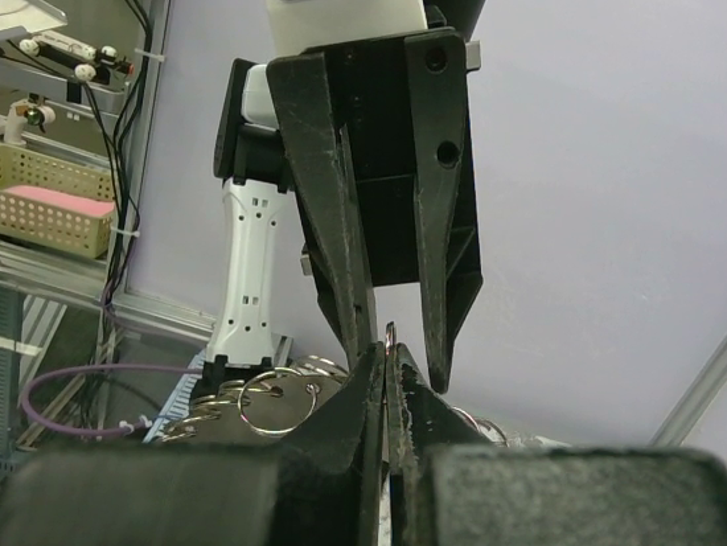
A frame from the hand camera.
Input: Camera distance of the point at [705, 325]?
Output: Maybe 33 inches.
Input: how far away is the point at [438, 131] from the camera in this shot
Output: Approximately 7 inches.
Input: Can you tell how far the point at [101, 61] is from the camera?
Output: Looks like 63 inches.
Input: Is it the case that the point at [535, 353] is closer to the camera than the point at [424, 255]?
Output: no
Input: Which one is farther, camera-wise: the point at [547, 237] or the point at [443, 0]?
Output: Farther: the point at [547, 237]
